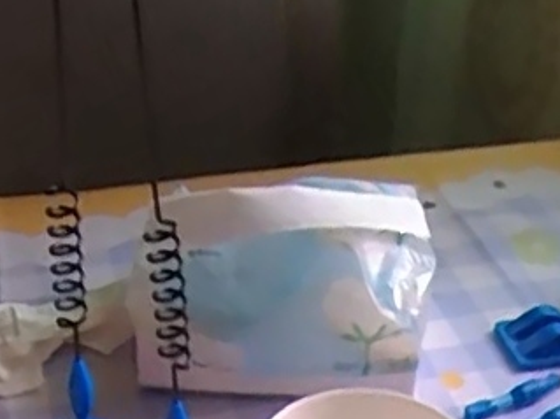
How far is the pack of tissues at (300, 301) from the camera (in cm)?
45.3
